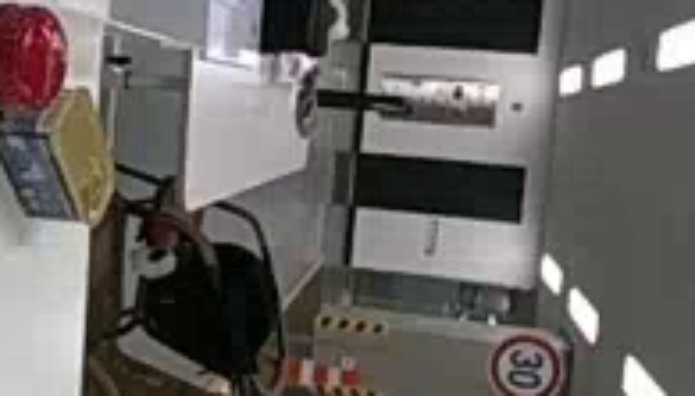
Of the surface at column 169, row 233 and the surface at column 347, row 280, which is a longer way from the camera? The surface at column 347, row 280 lies farther out.
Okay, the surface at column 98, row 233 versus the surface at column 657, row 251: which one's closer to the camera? That would be the surface at column 98, row 233.
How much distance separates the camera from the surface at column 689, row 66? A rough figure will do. About 488 centimetres from the camera.
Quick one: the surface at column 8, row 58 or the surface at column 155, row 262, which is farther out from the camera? Probably the surface at column 155, row 262.
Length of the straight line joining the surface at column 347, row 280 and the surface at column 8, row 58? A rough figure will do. Roughly 804 centimetres.
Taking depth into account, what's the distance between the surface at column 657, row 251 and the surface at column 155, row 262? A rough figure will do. Around 416 centimetres, point to point.
